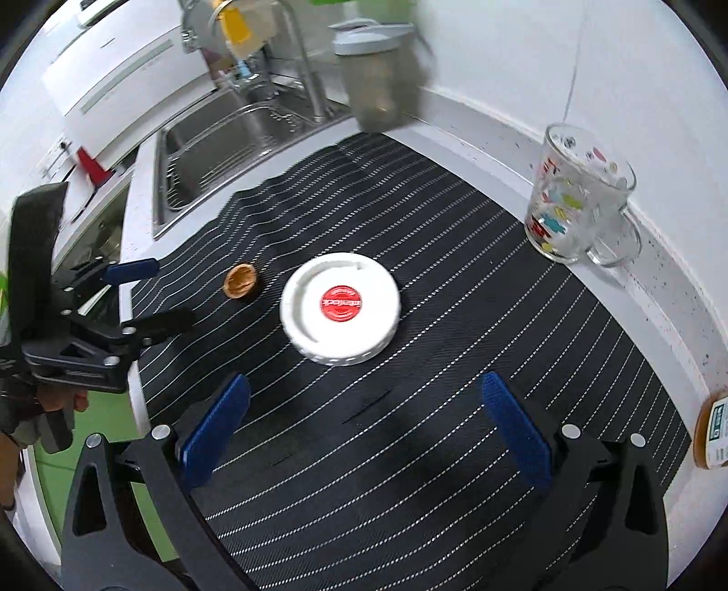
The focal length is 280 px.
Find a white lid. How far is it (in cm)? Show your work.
Pixel: (340, 304)
Endpoints: (280, 309), (399, 309)
Apparent size = 399 - 280 = 119 px
Actual size ≈ 9.4 cm
Distance from the camera = focal length × actual size / apparent size = 280 × 9.4 / 119 = 22.1 cm
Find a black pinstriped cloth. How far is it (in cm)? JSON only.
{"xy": [372, 474], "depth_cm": 17.1}
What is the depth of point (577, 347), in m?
0.18
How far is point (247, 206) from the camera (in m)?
0.31
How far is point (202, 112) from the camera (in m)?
0.72
